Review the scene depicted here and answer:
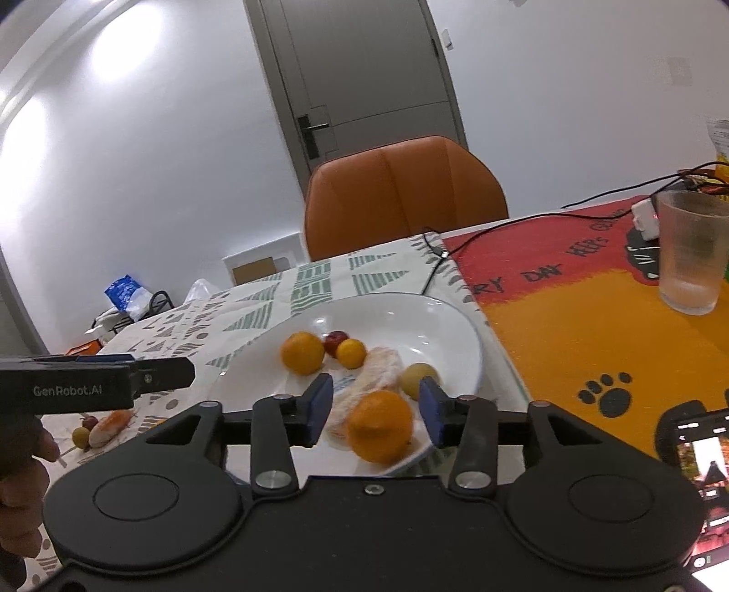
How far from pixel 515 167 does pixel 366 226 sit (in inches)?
30.95

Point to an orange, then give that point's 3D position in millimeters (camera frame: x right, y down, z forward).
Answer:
(381, 426), at (4, 68, 176)

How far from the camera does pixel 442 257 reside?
0.42 metres

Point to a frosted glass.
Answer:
[693,255]

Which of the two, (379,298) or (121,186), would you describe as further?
(121,186)

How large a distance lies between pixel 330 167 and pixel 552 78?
0.68 m

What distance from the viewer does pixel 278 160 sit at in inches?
61.63

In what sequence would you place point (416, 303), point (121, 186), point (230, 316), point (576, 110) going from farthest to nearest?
point (121, 186)
point (576, 110)
point (230, 316)
point (416, 303)

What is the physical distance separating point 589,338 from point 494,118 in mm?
1265

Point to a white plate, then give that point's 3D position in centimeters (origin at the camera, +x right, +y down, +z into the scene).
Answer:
(447, 328), at (5.4, 2.1, 25.1)

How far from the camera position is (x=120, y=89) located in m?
1.25

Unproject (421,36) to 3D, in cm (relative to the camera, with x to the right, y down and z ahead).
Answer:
(23.9, -134.3, 133.1)

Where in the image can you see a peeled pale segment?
[374,378]

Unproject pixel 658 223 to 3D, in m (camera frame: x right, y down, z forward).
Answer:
(0.368, -0.101, 0.318)

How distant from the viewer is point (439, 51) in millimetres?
1369

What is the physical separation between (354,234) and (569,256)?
490mm

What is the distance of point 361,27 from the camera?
1295 mm

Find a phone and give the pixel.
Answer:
(702,460)

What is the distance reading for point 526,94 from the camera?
87.8cm

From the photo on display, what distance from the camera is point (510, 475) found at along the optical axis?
0.467 ft

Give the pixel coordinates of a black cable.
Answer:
(437, 250)

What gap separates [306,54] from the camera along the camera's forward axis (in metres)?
1.34

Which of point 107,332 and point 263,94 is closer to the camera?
point 263,94
